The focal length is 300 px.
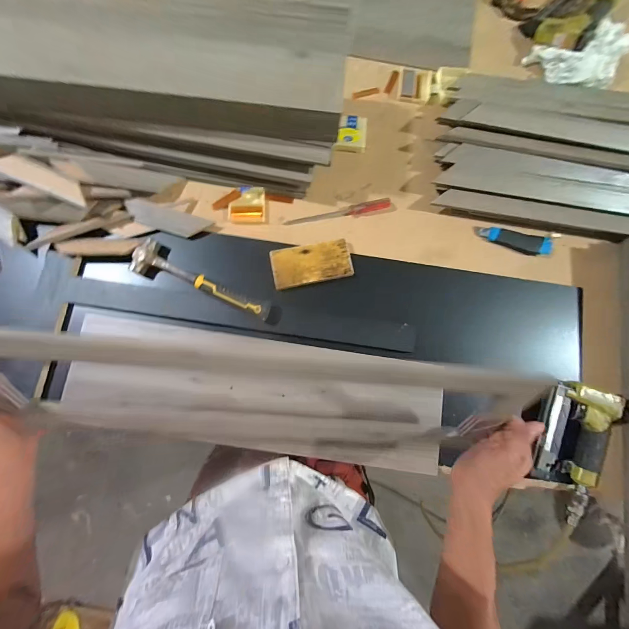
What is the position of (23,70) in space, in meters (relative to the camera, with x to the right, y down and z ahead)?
(-0.453, -0.380, 0.465)

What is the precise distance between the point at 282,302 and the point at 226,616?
43.4cm

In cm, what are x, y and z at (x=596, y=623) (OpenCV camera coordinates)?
(125.4, 137.5, 132.9)

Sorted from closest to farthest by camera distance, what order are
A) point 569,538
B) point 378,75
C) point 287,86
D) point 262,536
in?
point 262,536 → point 287,86 → point 378,75 → point 569,538

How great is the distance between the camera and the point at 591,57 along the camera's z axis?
627mm

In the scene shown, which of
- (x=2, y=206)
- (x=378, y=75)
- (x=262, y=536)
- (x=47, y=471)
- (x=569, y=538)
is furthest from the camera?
(x=569, y=538)

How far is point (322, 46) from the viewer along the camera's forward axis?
459 millimetres

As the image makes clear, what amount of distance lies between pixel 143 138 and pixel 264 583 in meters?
0.714

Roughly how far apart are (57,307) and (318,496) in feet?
1.879

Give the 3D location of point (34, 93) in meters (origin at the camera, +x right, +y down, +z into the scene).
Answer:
(-0.461, -0.364, 0.493)

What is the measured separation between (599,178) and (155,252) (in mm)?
878

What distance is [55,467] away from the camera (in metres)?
1.248

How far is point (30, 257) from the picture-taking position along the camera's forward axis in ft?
1.868

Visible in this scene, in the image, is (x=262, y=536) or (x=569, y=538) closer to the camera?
(x=262, y=536)

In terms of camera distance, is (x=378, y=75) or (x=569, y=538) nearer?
(x=378, y=75)

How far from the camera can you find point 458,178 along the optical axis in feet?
1.932

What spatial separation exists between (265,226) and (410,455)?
52.6 centimetres

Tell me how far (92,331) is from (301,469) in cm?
45.5

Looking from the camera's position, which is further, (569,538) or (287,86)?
(569,538)

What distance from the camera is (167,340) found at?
1.834ft

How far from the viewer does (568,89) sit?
2.113 feet

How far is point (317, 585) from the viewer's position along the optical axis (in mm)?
245

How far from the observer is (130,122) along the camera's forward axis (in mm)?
554
